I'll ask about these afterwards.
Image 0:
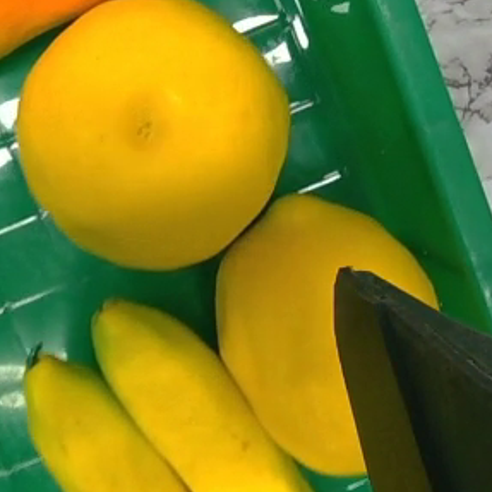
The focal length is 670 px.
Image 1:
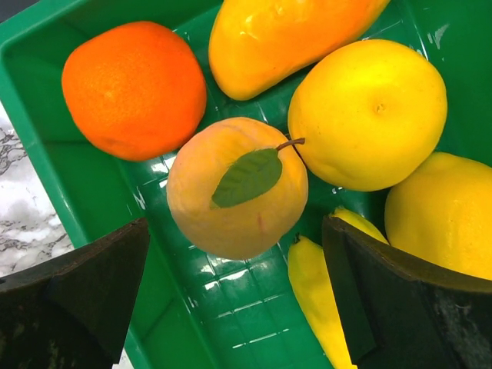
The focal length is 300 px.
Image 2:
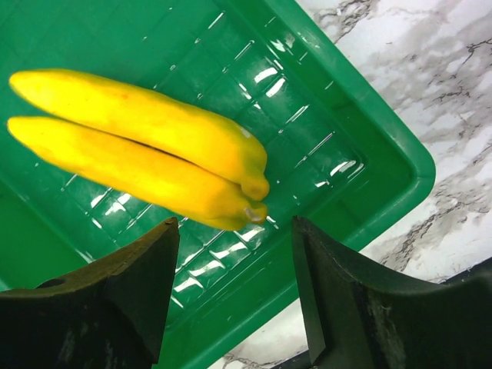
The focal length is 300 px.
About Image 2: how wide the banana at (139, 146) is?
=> Looks like 33 millimeters.
